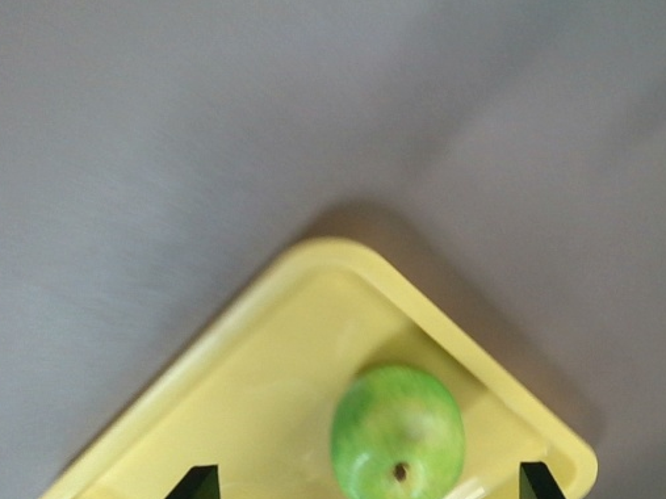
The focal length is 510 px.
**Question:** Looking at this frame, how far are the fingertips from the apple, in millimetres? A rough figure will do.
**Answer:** 117

